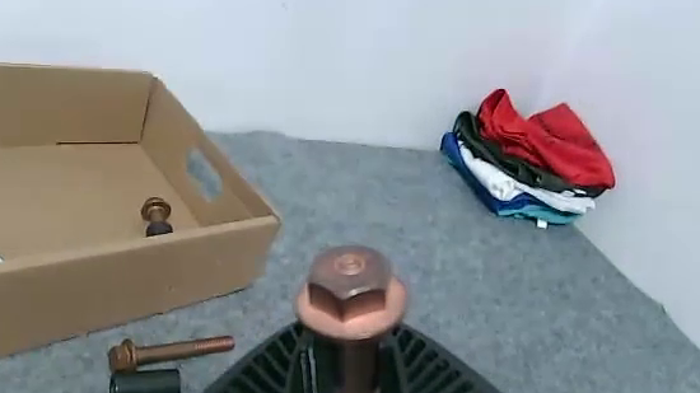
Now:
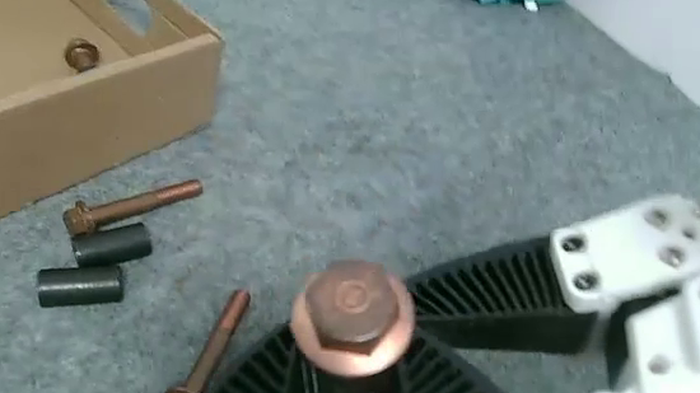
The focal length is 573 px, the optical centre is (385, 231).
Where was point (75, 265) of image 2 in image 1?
out of view
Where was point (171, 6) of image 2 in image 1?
[244, 187]
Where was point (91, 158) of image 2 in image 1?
[146, 302]
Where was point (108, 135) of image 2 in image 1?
[167, 285]
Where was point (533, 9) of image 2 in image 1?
[544, 227]
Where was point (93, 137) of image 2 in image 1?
[154, 286]
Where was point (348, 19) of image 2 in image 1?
[382, 213]
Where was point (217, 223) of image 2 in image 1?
hidden
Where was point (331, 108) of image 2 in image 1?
hidden
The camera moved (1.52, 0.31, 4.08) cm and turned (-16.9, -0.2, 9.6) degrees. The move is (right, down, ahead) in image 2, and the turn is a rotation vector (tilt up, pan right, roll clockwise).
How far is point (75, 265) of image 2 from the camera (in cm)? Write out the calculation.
Match in image 1: out of view, so can't triangulate
Depth by eye ≈ 28.9 cm
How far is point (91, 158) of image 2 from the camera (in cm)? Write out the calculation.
Match in image 1: (146, 302)
Lens distortion: small
Without the rotation = (146, 302) rotated by (16.9, 0.2, -9.6) degrees = (150, 171)
Parallax in x = 150 − 91 = 59 px
Pixels from centre = 150 − 385 = -235 px
Depth = (focal length × move right − pixels from centre × move ahead) ÷ parallax = (573 × 1.52 − (-235) × 4.08) ÷ 59 = (870.96 − (-958.8)) ÷ 59 = 1829.76 ÷ 59 = 31.0 cm
